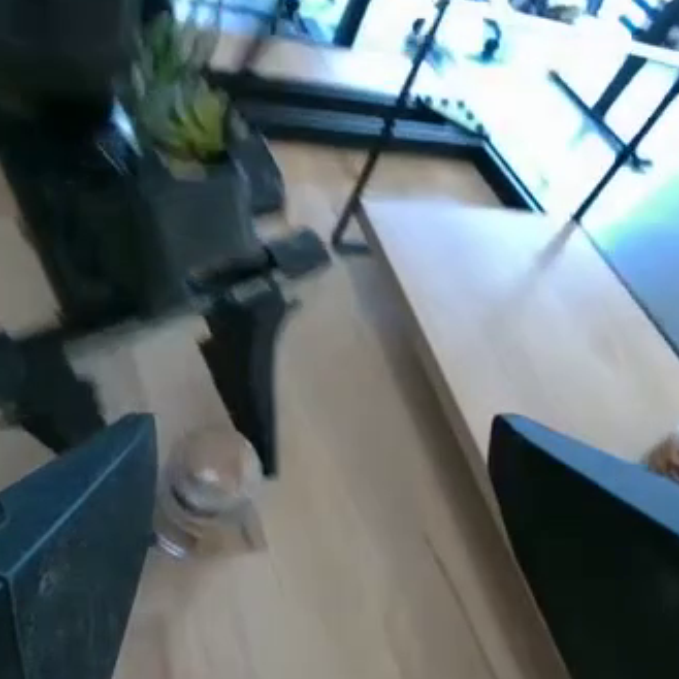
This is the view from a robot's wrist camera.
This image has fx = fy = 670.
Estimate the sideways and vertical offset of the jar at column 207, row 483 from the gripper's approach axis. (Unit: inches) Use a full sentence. The in-plane displacement from the gripper axis to the jar at column 207, row 483 amounts to 1.4 inches left and 4.1 inches down.
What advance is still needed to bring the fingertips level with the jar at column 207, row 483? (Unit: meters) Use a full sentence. In the pointing direction, the distance still to close between the jaws and the jar at column 207, row 483 is 0.142 meters.
